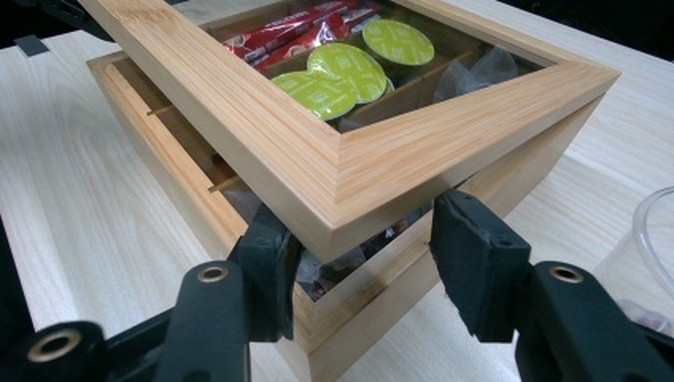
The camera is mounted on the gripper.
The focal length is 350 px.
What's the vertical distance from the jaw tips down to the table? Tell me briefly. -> The tips are 99 mm up.
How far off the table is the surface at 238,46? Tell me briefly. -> Its height is 78 mm.
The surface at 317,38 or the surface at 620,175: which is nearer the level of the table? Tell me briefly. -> It's the surface at 620,175.
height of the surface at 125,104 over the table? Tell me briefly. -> Its height is 74 mm.
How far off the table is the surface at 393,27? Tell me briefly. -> It's 78 mm up.
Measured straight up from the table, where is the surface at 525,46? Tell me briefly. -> Its height is 87 mm.
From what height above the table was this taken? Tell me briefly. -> It's 189 mm up.
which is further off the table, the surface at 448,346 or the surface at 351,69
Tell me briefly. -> The surface at 351,69 is higher.
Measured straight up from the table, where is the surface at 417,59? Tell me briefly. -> It's 71 mm up.
